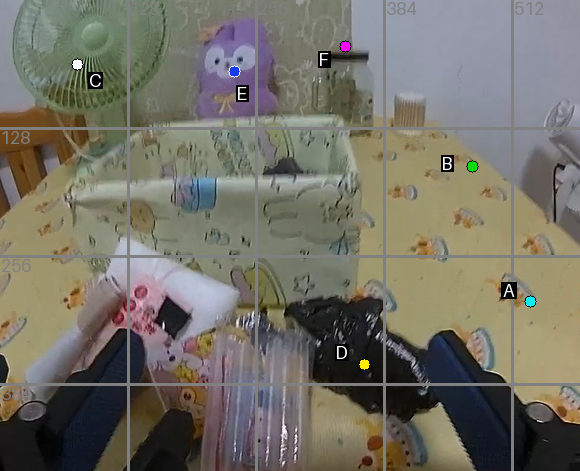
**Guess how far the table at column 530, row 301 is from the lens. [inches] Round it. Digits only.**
9

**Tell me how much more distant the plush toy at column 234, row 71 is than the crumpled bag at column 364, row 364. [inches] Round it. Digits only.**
15

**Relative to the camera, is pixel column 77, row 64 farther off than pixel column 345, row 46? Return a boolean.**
False

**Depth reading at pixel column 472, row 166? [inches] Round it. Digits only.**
19

